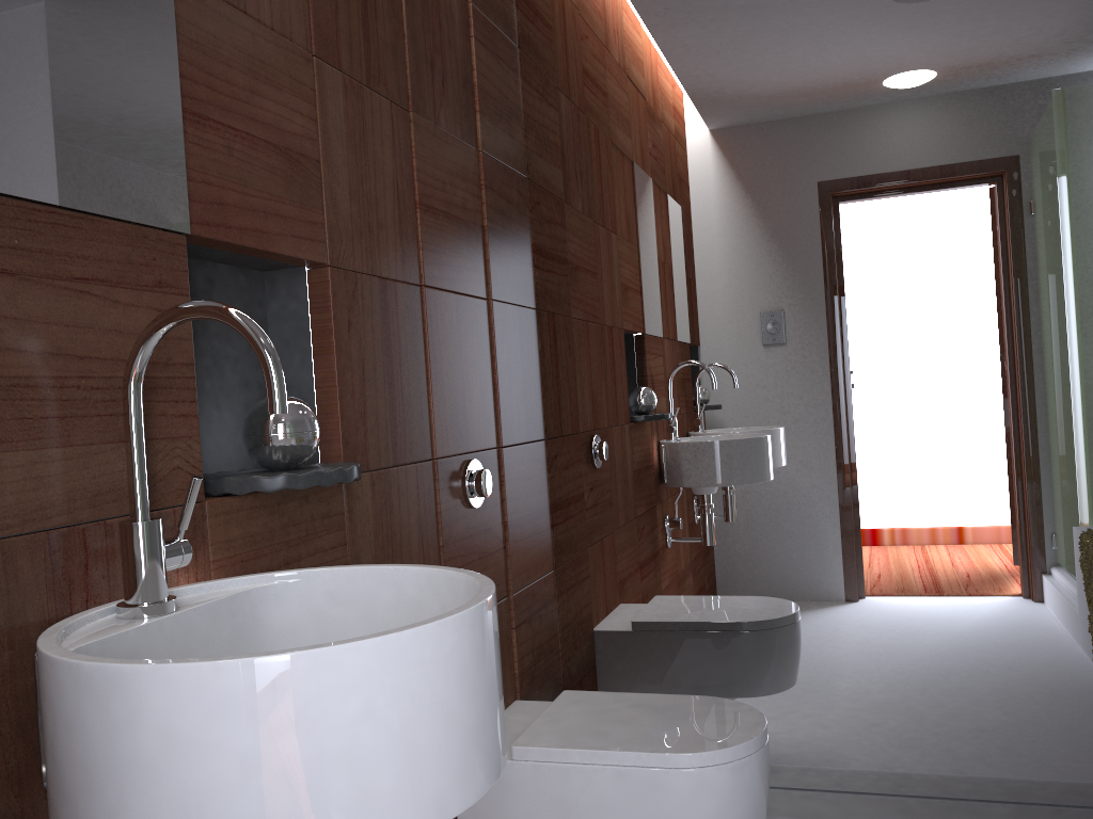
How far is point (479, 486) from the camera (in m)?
1.855
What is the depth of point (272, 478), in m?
1.261
